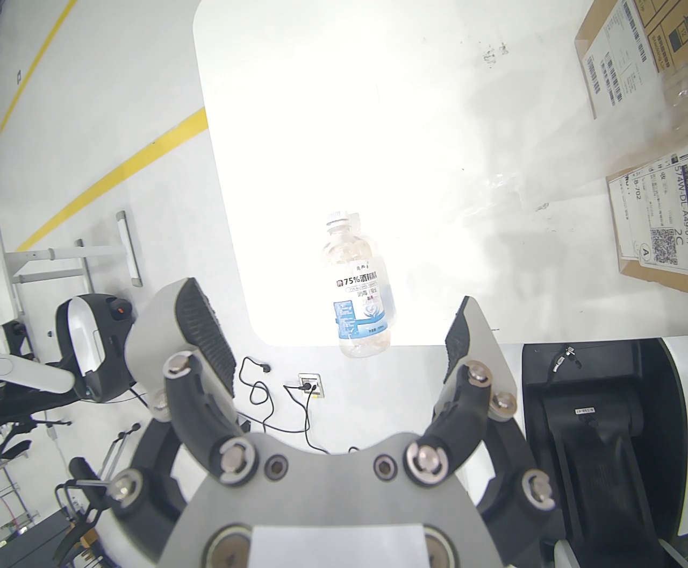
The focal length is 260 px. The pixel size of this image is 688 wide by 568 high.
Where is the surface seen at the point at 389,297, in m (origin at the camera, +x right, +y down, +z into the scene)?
(0.074, 0.014, 0.345)

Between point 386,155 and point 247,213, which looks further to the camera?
point 247,213

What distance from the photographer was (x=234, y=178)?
0.411m

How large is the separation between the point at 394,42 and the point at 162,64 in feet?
5.312

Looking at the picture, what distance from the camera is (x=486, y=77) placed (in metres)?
0.254

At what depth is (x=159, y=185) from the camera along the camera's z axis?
4.544ft

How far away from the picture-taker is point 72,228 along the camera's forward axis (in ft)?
6.157

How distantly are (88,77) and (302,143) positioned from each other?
232.2 cm

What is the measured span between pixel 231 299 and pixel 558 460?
1.319 meters

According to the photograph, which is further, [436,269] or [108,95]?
[108,95]

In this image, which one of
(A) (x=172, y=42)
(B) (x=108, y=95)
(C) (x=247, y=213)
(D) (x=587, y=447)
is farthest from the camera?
(B) (x=108, y=95)

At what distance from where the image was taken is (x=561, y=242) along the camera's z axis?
25.6 cm

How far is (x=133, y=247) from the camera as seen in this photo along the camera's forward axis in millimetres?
1581

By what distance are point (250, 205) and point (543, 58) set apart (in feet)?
1.304

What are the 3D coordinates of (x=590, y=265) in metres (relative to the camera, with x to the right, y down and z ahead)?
(0.262, -0.022, 0.248)

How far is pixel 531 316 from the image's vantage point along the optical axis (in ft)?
0.914

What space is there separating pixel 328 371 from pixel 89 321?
4.943 ft

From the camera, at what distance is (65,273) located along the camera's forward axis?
6.002 ft

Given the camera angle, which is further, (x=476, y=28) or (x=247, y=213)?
(x=247, y=213)

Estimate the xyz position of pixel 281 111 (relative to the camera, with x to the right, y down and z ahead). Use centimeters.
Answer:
(-7.5, -24.9, 35.7)

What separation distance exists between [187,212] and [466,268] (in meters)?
1.431

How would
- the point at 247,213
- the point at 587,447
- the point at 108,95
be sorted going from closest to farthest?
1. the point at 247,213
2. the point at 587,447
3. the point at 108,95

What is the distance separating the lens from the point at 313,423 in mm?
1188
